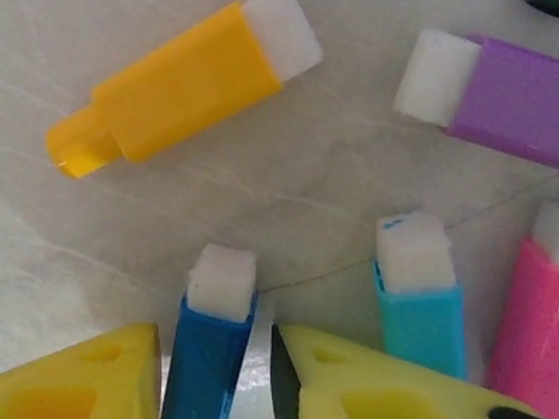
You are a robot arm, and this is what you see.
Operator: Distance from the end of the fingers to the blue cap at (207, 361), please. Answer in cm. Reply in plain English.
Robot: Distance from the fingertips to the blue cap at (207, 361): 1.1 cm.
